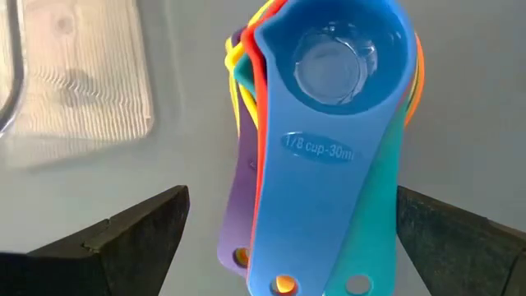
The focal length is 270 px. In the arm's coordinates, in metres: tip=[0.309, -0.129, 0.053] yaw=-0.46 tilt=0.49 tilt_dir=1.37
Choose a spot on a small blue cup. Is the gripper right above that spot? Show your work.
Small blue cup: at (333, 75)
Spot straight below the gripper: (289, 197)
Offset right in the picture ≈ 0.016 m
Offset up in the picture ≈ 0.044 m
Picture right, in the arm's axes = (cos(yaw), sin(yaw)) = (cos(-0.46), sin(-0.46)) = (0.896, -0.444)
Picture up, in the arm's axes = (-sin(yaw), cos(yaw)) = (0.444, 0.896)
Move = offset right × picture right + offset up × picture up = 0.016 × (0.896, -0.444) + 0.044 × (0.444, 0.896) = (0.034, 0.032) m
New position = tip + move = (0.309, -0.129) + (0.034, 0.032) = (0.343, -0.097) m
Length of the move = √(0.034² + 0.032²) = 0.047 m
Lined up (within 0.02 m)? 0.047 ≥ 0.02, so no
